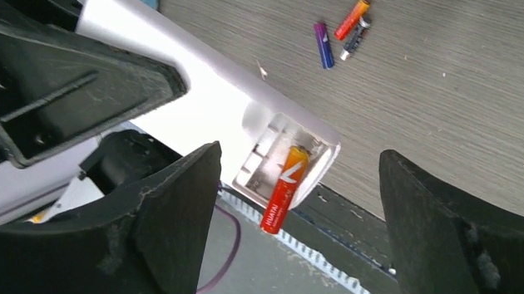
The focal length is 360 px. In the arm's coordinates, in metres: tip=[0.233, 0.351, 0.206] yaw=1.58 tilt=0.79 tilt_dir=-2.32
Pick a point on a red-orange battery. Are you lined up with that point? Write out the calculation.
Red-orange battery: at (297, 159)
Spot straight below the gripper: (324, 138)
Gap right in the image ≈ -0.010 m
Gap up in the image ≈ -0.011 m
Image right, in the arm's axes = (cos(yaw), sin(yaw)) = (cos(1.58), sin(1.58)) = (-0.009, 1.000)
Image up, in the arm's axes = (-sin(yaw), cos(yaw)) = (-1.000, -0.009)
Move = gap right * image right + gap up * image up = -0.010 * (-0.009, 1.000) + (-0.011) * (-1.000, -0.009) = (0.011, -0.010) m
New position = tip + move = (0.233, 0.351) + (0.011, -0.010) = (0.244, 0.341) m
Length of the move = sqrt(0.011^2 + (-0.010)^2) = 0.015 m
Lined up (within 0.02 m)? 0.015 < 0.02, so yes
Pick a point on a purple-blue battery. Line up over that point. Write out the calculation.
Purple-blue battery: at (322, 33)
Spot straight below the gripper: (324, 138)
Gap right in the image ≈ -0.109 m
Gap up in the image ≈ 0.018 m
Image right, in the arm's axes = (cos(yaw), sin(yaw)) = (cos(1.58), sin(1.58)) = (-0.009, 1.000)
Image up, in the arm's axes = (-sin(yaw), cos(yaw)) = (-1.000, -0.009)
Move = gap right * image right + gap up * image up = -0.109 * (-0.009, 1.000) + 0.018 * (-1.000, -0.009) = (-0.017, -0.109) m
New position = tip + move = (0.233, 0.351) + (-0.017, -0.109) = (0.216, 0.242) m
Length of the move = sqrt((-0.017)^2 + (-0.109)^2) = 0.110 m
Lined up already (within 0.02 m)? 0.110 >= 0.02, so no
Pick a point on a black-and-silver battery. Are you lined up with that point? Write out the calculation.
Black-and-silver battery: at (363, 25)
Spot straight below the gripper: (324, 138)
Gap right in the image ≈ -0.066 m (measured parallel to the ground, though from here the point appears right of the landing spot)
Gap up in the image ≈ 0.030 m
Image right, in the arm's axes = (cos(yaw), sin(yaw)) = (cos(1.58), sin(1.58)) = (-0.009, 1.000)
Image up, in the arm's axes = (-sin(yaw), cos(yaw)) = (-1.000, -0.009)
Move = gap right * image right + gap up * image up = -0.066 * (-0.009, 1.000) + 0.030 * (-1.000, -0.009) = (-0.029, -0.066) m
New position = tip + move = (0.233, 0.351) + (-0.029, -0.066) = (0.204, 0.285) m
Length of the move = sqrt((-0.029)^2 + (-0.066)^2) = 0.072 m
Lined up (within 0.02 m)? 0.072 >= 0.02, so no
